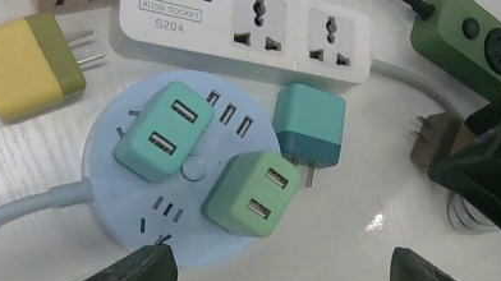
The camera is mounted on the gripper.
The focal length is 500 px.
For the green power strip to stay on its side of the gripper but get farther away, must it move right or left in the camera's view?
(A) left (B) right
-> (B)
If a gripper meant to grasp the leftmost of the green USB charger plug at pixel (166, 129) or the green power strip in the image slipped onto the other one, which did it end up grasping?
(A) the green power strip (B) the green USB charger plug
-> (A)
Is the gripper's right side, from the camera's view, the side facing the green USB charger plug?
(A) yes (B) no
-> (B)
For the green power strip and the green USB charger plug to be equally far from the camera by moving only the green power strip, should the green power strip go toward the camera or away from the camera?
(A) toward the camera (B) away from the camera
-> (A)
